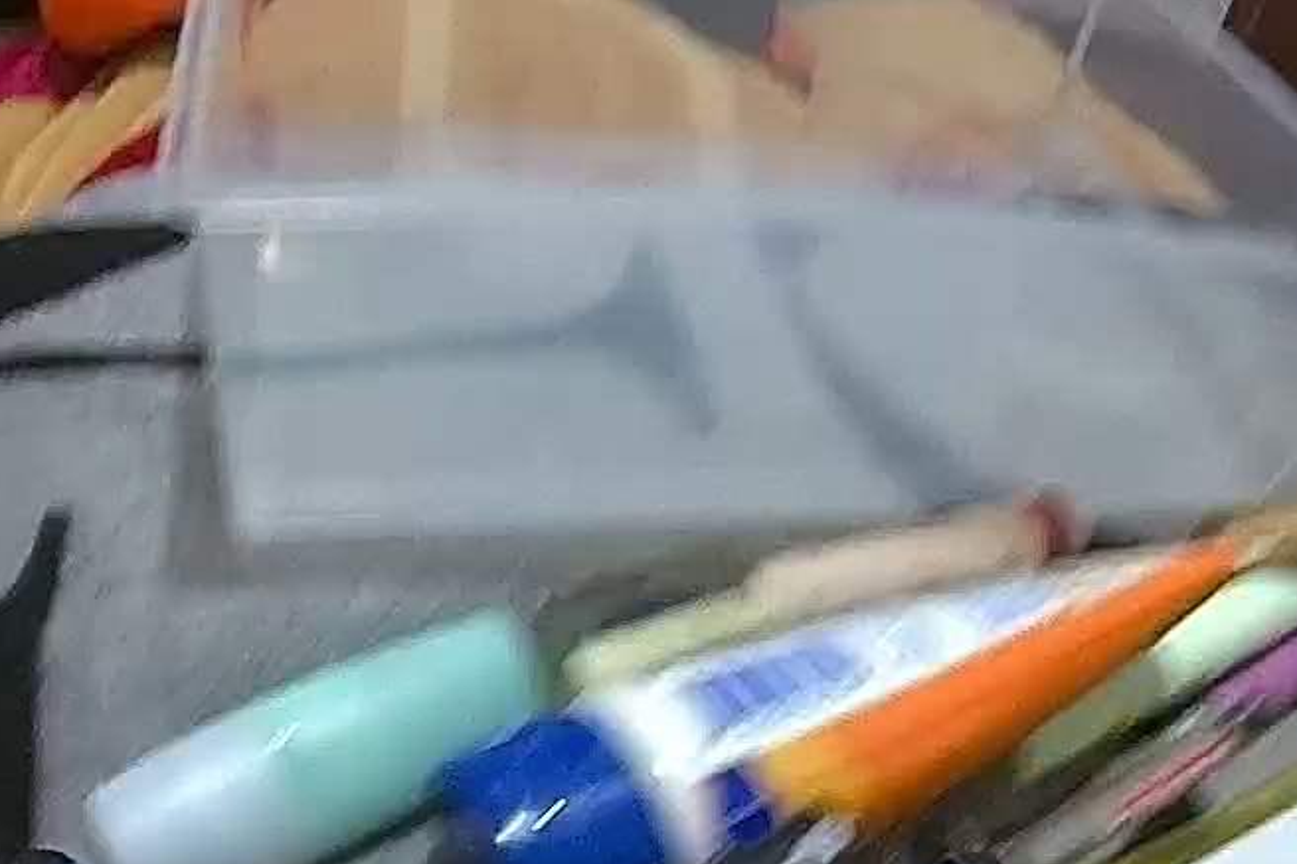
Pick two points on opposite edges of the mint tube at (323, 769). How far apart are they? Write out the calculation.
Actual span: about 2.7 cm
Edge pixels: (281, 684), (363, 848)
Apparent span = sqrt((363 - 281)^2 + (848 - 684)^2) = 183 px
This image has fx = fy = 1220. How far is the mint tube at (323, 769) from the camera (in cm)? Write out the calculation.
Distance = focal length * actual span / apparent span = 1220 * 2.7 / 183 = 18.0 cm
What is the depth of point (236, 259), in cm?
16.8
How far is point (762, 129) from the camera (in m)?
0.326
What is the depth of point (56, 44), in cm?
57.8
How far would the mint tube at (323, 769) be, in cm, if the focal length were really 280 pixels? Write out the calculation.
Distance = focal length * actual span / apparent span = 280 * 2.7 / 183 = 4.1 cm
